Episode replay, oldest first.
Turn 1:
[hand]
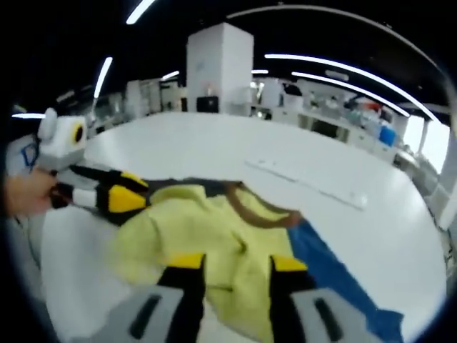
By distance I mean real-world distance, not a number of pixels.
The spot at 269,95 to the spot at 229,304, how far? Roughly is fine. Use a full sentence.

The real-world distance between the spot at 269,95 and the spot at 229,304 is approximately 8 ft.

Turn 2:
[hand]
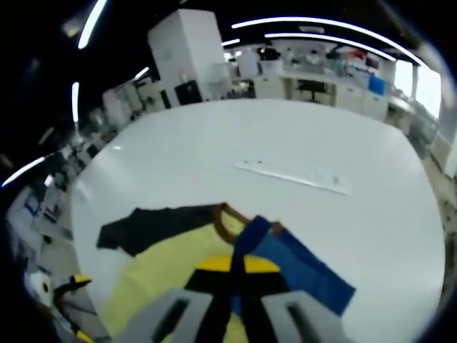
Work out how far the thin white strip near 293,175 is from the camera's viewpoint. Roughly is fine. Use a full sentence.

The thin white strip near 293,175 is at a depth of 1 ft.

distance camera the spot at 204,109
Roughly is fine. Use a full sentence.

Measured from the camera, the spot at 204,109 is 3 ft away.

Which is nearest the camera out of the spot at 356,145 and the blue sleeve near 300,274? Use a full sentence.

The spot at 356,145 and the blue sleeve near 300,274 differ in depth, and the closer of them is the blue sleeve near 300,274.

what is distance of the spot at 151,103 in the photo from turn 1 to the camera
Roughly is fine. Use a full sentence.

From the lens, the spot at 151,103 in the photo from turn 1 is about 15 ft away.

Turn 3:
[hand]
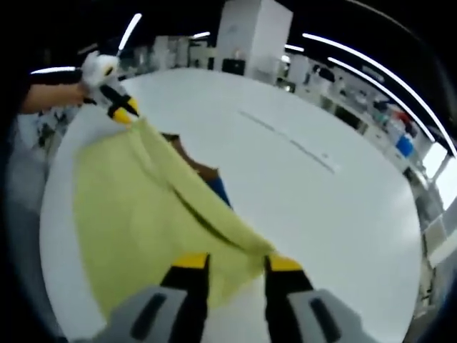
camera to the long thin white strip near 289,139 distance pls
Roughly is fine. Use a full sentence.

In this image, the depth of the long thin white strip near 289,139 is roughly 1 ft.

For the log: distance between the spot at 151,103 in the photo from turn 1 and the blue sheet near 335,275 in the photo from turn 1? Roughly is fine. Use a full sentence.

distance from the spot at 151,103 in the photo from turn 1 to the blue sheet near 335,275 in the photo from turn 1 is roughly 21 ft

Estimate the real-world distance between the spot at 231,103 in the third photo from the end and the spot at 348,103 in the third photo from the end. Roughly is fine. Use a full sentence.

As the crow flies, the spot at 231,103 in the third photo from the end to the spot at 348,103 in the third photo from the end is 16 ft.

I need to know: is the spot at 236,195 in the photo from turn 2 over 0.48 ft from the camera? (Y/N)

Y

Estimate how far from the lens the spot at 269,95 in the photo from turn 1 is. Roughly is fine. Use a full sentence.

The spot at 269,95 in the photo from turn 1 is at a depth of 6 ft.

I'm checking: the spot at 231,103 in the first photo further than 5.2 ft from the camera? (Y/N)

Y

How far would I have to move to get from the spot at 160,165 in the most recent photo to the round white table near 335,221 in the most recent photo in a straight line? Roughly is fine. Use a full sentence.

In the real scene, the spot at 160,165 in the most recent photo and the round white table near 335,221 in the most recent photo are separated by 1 ft, point to point.

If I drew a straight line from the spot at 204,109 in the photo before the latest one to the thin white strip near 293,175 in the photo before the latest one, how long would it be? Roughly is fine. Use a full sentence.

The spot at 204,109 in the photo before the latest one and the thin white strip near 293,175 in the photo before the latest one sit about 3 ft from each other.

